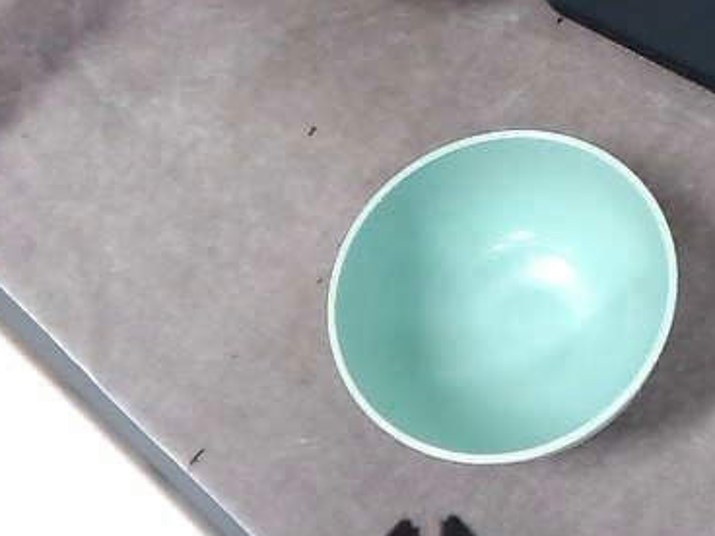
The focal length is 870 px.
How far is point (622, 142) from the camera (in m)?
0.36
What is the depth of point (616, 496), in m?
0.32
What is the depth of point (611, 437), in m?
0.32
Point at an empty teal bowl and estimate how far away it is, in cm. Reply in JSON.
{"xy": [502, 294], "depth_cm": 34.6}
